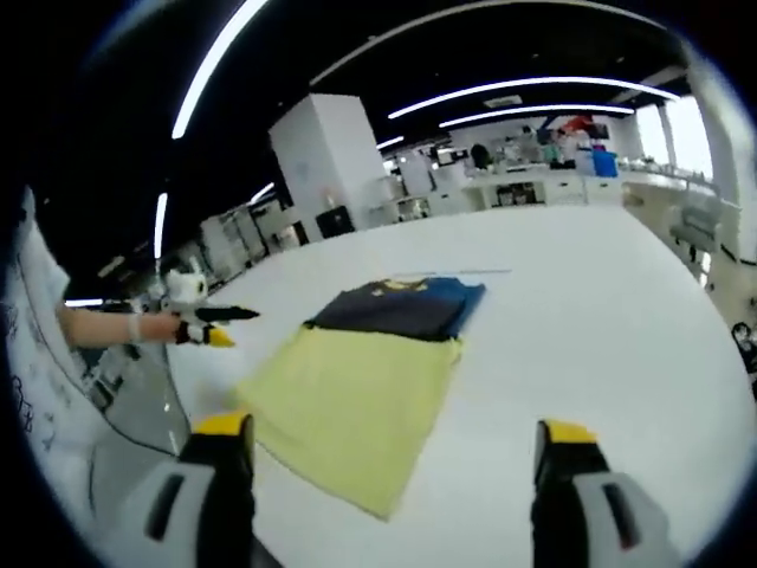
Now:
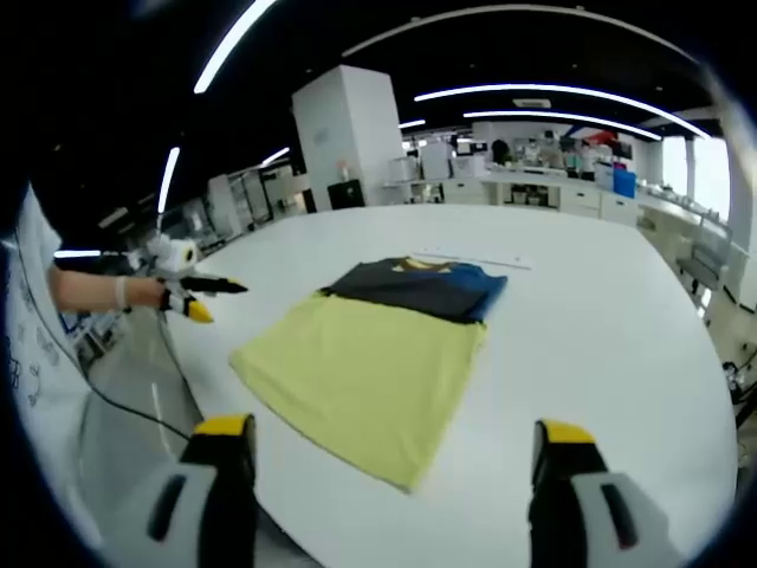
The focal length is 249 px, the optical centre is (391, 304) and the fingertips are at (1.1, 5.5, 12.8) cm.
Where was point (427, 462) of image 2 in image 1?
[403, 486]
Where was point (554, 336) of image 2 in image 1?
[535, 339]
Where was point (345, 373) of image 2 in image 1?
[326, 403]
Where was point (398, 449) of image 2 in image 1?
[374, 475]
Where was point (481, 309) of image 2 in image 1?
[458, 323]
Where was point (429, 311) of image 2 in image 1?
[406, 333]
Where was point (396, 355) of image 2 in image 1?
[373, 381]
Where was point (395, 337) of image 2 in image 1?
[372, 363]
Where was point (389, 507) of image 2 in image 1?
[367, 533]
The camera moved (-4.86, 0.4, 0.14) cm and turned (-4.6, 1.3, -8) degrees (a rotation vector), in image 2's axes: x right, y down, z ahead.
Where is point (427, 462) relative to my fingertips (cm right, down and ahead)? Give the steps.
Match in image 1: (403, 486)
Lens distortion: too large to triangulate
Estimated depth ≈ 18.9 cm
Right of the camera ≈ 3.3 cm
Down from the camera ≈ 14.1 cm
From the fingertips = (right, down, depth) - fingertips = (3.3, 14.1, 18.9) - (1.1, 5.5, 12.8) = (2.2, 8.6, 6.1) cm
Would closing now pinch that exact spot? no
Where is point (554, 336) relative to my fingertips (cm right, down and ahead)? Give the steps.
Match in image 1: (535, 339)
Lens distortion: too large to triangulate
Estimated depth ≈ 28.8 cm
Right of the camera ≈ 22.4 cm
Down from the camera ≈ 4.4 cm
From the fingertips = (right, down, depth) - fingertips = (22.4, 4.4, 28.8) - (1.1, 5.5, 12.8) = (21.3, -1.1, 16.0) cm
Would closing now pinch that exact spot? no
